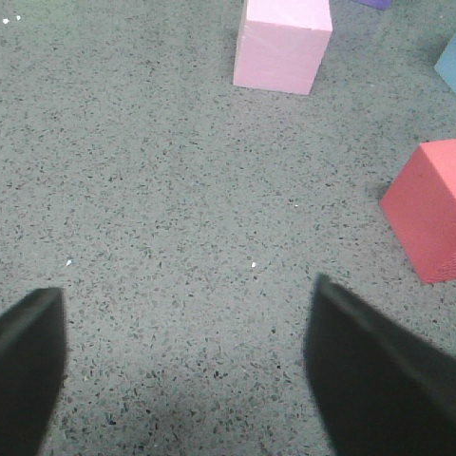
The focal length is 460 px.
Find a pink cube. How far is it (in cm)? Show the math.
Pixel: (435, 204)
Opposite edges: (434, 142), (434, 281)
Apparent size = 281 - 142 = 139 px
Physical size: about 8.2 cm
Depth = focal length * physical size / apparent size = 460 * 8.2 / 139 = 27.1 cm
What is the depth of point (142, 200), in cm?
30.6
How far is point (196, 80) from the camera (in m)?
0.383
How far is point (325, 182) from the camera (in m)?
0.327
